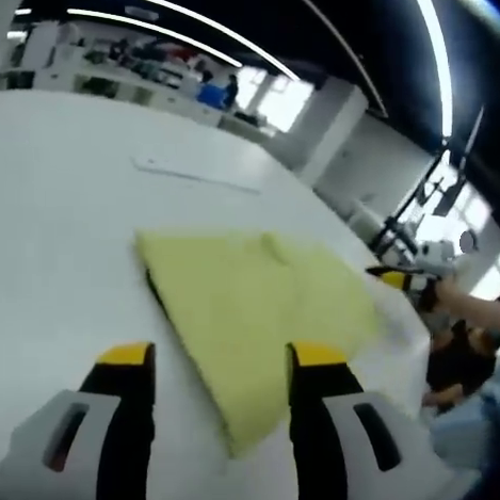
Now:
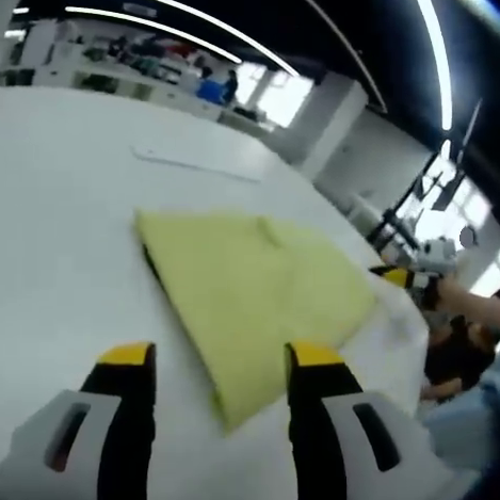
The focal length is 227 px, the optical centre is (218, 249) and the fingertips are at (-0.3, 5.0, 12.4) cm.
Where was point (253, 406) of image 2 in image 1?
[257, 430]
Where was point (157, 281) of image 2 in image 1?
[159, 305]
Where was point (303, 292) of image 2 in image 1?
[306, 308]
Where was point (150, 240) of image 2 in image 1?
[153, 264]
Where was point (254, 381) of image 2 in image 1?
[257, 399]
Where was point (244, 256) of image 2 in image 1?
[248, 275]
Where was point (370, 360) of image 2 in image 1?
[371, 370]
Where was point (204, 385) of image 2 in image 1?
[207, 407]
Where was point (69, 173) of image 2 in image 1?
[67, 186]
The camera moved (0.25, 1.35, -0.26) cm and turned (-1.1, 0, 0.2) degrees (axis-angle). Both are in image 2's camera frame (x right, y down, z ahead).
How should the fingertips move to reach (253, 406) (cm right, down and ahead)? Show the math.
Match in image 1: (257, 430)
Lens distortion: too large to triangulate
Estimated depth ≈ 13.5 cm
Right of the camera ≈ 2.5 cm
Down from the camera ≈ 11.5 cm
From the fingertips = (right, down, depth) − fingertips = (2.5, 11.5, 13.5) − (-0.3, 5.0, 12.4) = (2.8, 6.5, 1.1) cm
Between the fingers? no
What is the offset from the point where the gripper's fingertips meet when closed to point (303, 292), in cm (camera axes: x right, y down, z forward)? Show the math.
Match in image 1: (306, 308)
Lens distortion: too large to triangulate
Estimated depth ≈ 26.5 cm
Right of the camera ≈ 10.5 cm
Down from the camera ≈ 5.4 cm
From the fingertips = (right, down, depth) − fingertips = (10.5, 5.4, 26.5) − (-0.3, 5.0, 12.4) = (10.8, 0.4, 14.1) cm
Between the fingers? no
